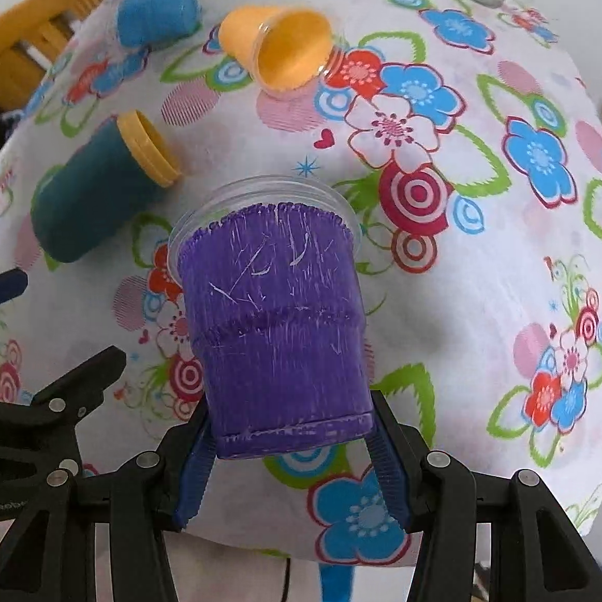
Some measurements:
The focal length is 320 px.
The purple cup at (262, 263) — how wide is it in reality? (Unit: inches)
2.2 in
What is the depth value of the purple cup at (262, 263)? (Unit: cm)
8.8 cm
